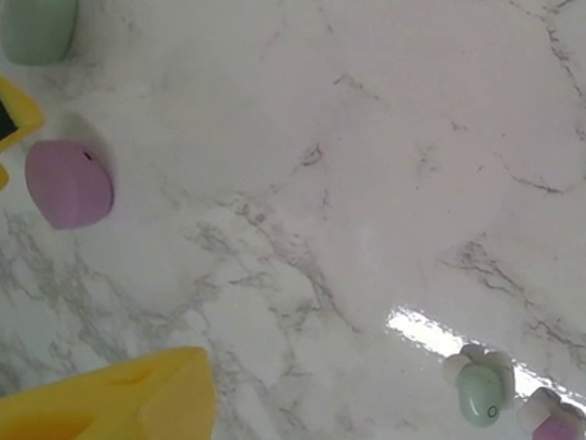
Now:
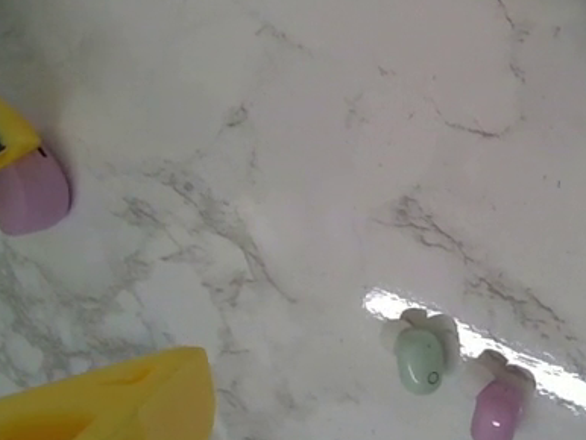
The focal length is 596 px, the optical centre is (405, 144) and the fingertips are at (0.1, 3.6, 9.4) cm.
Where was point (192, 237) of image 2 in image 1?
[261, 264]
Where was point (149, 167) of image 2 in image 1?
[223, 197]
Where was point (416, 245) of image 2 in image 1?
[480, 286]
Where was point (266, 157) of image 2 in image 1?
[338, 195]
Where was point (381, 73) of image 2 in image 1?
[454, 127]
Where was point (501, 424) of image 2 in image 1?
out of view
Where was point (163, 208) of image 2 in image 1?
[234, 236]
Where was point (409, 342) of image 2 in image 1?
[471, 376]
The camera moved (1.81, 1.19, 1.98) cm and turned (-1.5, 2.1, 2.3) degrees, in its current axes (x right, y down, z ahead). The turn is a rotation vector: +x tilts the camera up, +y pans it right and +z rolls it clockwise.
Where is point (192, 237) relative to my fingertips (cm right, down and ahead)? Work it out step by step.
Same point in image 1: (261, 264)
Lens distortion: small
Corrected for the turn = (261, 264) rotated by (1.5, -2.1, -2.3) degrees = (243, 255)
Disparity in x = 243 - 192 = 51 px
Pixels from centre = 243 - 405 = -162 px
Depth = (focal length * move right - pixels from centre * move ahead) / disparity = (596 * 1.81 - (-162) * 1.98) / 51 = (1078.76 - (-320.76)) / 51 = 1399.52 / 51 = 27.4 cm
Right of the camera = (x - centre x) * depth / focal length = (192 - 405) * 27.4 / 596 = -9.8 cm
Down from the camera = (y - centre y) * depth / focal length = (237 - 144) * 27.4 / 596 = 4.3 cm
Offset = (right, down, depth) - fingertips = (-9.8, 4.3, 27.4) - (0.1, 3.6, 9.4) = (-9.9, 0.7, 18.0) cm
Between the fingers? no
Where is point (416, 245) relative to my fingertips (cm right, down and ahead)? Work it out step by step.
Same point in image 1: (480, 286)
Lens distortion: small
Corrected for the turn = (480, 286) rotated by (1.5, -2.1, -2.3) degrees = (463, 266)
Disparity in x = 463 - 416 = 47 px
Pixels from centre = 463 - 405 = 58 px
Depth = (focal length * move right - pixels from centre * move ahead) / disparity = (596 * 1.81 - 58 * 1.98) / 47 = (1078.76 - 114.84) / 47 = 963.92 / 47 = 20.5 cm
Right of the camera = (x - centre x) * depth / focal length = (416 - 405) * 20.5 / 596 = 0.4 cm
Down from the camera = (y - centre y) * depth / focal length = (245 - 144) * 20.5 / 596 = 3.5 cm
Offset = (right, down, depth) - fingertips = (0.4, 3.5, 20.5) - (0.1, 3.6, 9.4) = (0.3, -0.1, 11.1) cm
Between the fingers? no
